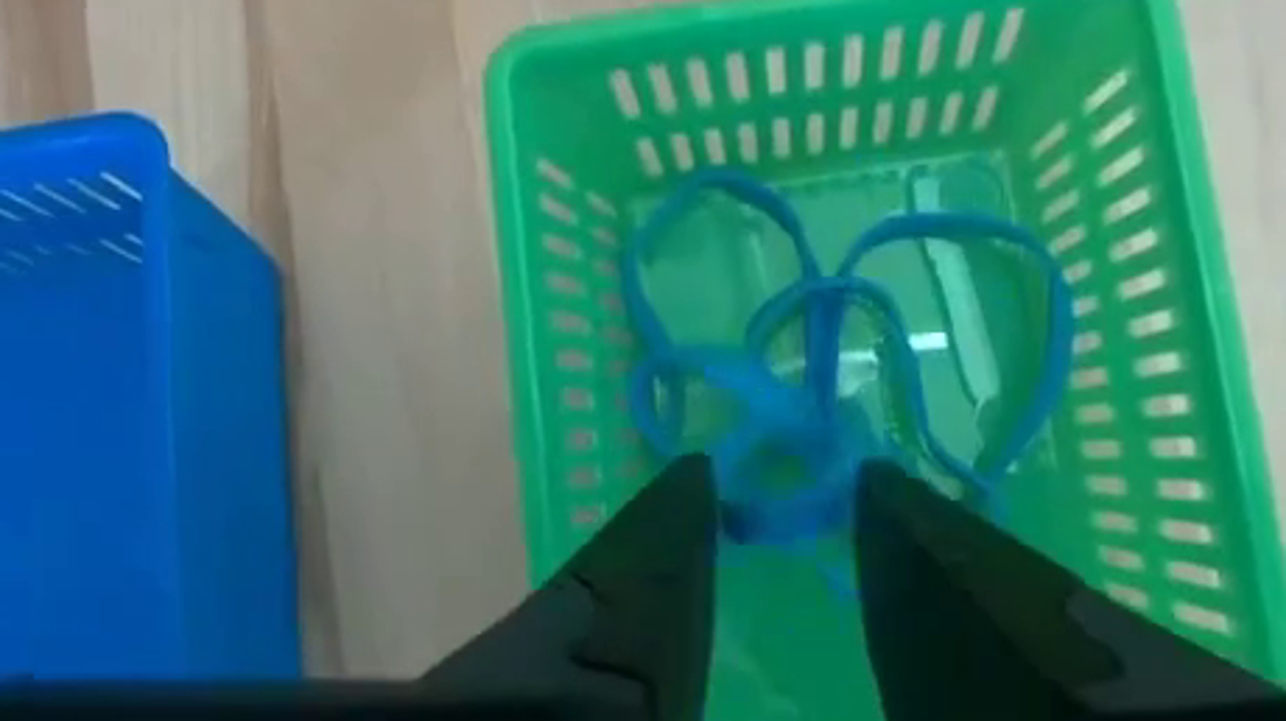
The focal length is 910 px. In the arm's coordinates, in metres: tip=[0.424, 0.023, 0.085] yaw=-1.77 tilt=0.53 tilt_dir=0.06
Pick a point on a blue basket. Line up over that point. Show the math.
Blue basket: pixel (48, 498)
Spot straight below the gripper: (819, 481)
Error right in the image ≈ -0.179 m
Error up in the image ≈ -0.007 m
Image right, in the arm's axes = (cos(yaw), sin(yaw)) = (cos(-1.77), sin(-1.77)) = (-0.198, -0.980)
Image up, in the arm's axes = (-sin(yaw), cos(yaw)) = (0.980, -0.198)
Move = error right × image right + error up × image up = -0.179 × (-0.198, -0.980) + (-0.007) × (0.980, -0.198) = (0.029, 0.177) m
Goal = tip + move = (0.424, 0.023) + (0.029, 0.177) = (0.453, 0.200) m
Length of the move = √(0.029² + 0.177²) = 0.179 m
Lined up already (within 0.02 m)? 0.179 ≥ 0.02, so no
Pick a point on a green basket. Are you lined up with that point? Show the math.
Green basket: pixel (968, 82)
Spot straight below the gripper: (819, 481)
Error right in the image ≈ 0.030 m
Error up in the image ≈ 0.075 m
Image right, in the arm's axes = (cos(yaw), sin(yaw)) = (cos(-1.77), sin(-1.77)) = (-0.198, -0.980)
Image up, in the arm's axes = (-sin(yaw), cos(yaw)) = (0.980, -0.198)
Move = error right × image right + error up × image up = 0.030 × (-0.198, -0.980) + 0.075 × (0.980, -0.198) = (0.068, -0.044) m
Goal = tip + move = (0.424, 0.023) + (0.068, -0.044) = (0.492, -0.021) m
Length of the move = √(0.068² + (-0.044)²) = 0.081 m
Lined up (within 0.02 m)? 0.081 ≥ 0.02, so no
